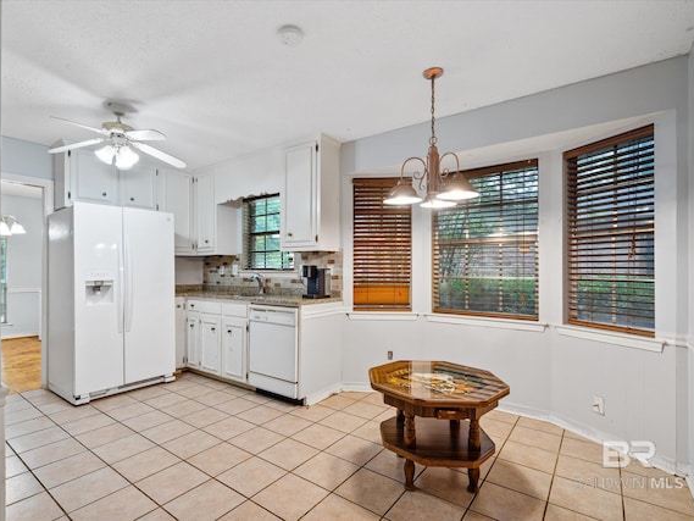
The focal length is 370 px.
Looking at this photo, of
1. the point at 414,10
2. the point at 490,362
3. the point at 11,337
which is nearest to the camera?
the point at 414,10

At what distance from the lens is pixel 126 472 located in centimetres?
221

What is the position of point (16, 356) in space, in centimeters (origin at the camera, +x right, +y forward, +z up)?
(-468, 500, -136)

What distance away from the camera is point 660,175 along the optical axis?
7.85 feet

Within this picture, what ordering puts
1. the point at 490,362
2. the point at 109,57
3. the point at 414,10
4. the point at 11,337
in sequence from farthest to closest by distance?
1. the point at 11,337
2. the point at 490,362
3. the point at 109,57
4. the point at 414,10

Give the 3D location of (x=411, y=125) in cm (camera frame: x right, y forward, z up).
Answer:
(58, 335, 123)

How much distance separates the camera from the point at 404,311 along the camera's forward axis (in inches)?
147

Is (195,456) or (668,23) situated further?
(195,456)

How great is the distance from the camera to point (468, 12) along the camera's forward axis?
1.88 meters

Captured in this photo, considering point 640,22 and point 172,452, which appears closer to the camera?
point 640,22

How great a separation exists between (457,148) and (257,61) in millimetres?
1731

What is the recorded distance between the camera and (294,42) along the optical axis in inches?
80.7

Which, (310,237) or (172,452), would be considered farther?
(310,237)

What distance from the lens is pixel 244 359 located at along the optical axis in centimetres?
371

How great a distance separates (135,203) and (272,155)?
173 cm

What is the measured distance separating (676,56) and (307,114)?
8.09ft

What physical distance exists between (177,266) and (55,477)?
118 inches

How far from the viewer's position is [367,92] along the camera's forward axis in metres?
2.71

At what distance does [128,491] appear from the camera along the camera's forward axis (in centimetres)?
203

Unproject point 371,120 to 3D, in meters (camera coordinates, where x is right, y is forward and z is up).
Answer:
(0.21, 3.23, 1.24)

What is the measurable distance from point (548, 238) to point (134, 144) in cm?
347

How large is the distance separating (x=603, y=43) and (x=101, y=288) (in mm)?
4354

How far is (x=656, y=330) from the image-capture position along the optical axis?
2.42 metres
